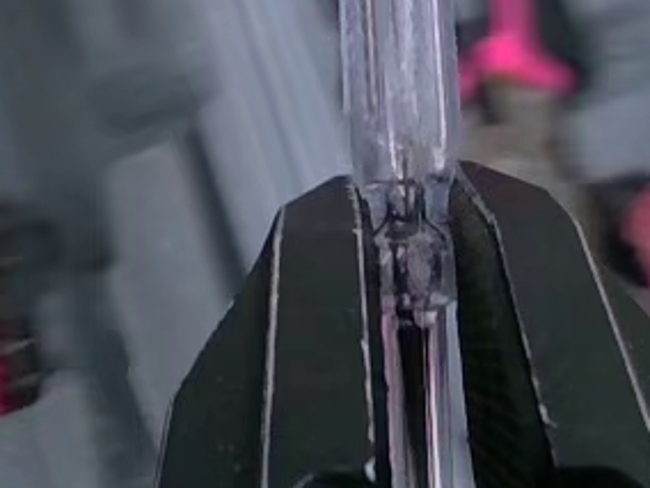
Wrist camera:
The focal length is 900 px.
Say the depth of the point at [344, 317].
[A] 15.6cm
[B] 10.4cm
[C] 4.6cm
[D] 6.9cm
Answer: [D]
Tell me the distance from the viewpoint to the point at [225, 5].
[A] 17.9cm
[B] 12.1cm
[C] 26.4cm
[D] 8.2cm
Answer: [A]
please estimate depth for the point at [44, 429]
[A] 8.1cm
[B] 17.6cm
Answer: [B]
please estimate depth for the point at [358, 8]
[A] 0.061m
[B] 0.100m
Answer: [B]
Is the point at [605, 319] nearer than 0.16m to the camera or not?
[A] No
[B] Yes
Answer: [B]
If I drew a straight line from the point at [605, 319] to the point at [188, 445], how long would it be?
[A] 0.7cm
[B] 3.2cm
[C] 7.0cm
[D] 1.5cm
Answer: [B]
